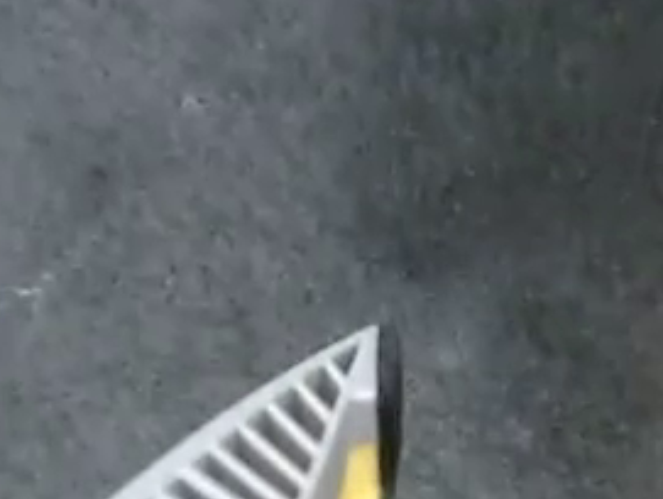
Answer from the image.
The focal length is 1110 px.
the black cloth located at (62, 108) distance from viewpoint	13.9 cm.
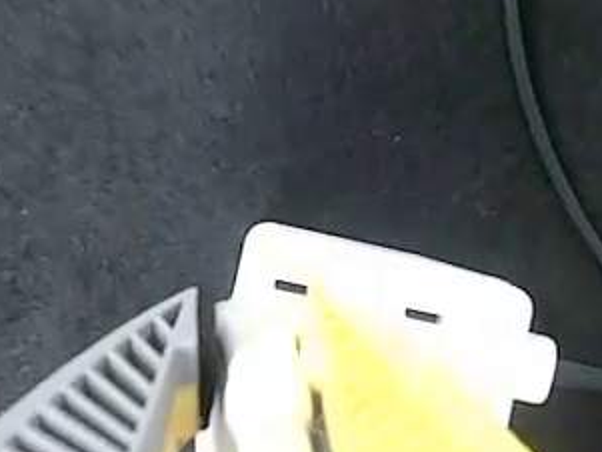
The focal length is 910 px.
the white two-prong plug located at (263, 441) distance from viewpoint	10.9 cm.
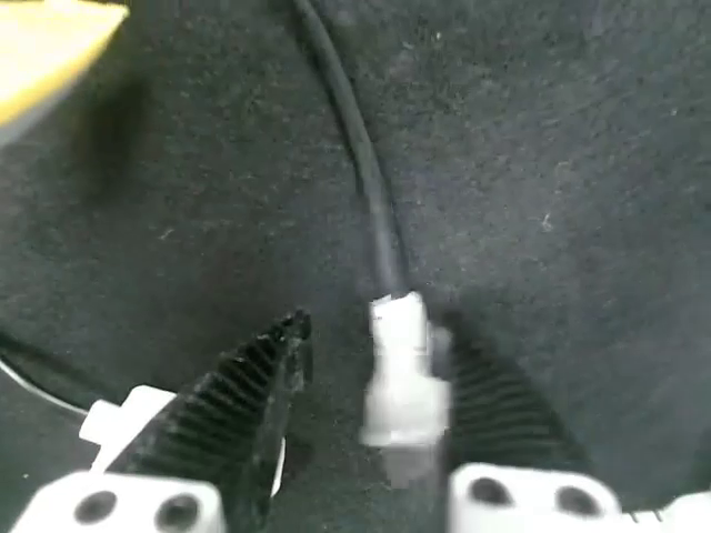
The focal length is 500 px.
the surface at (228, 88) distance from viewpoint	11.6 cm.
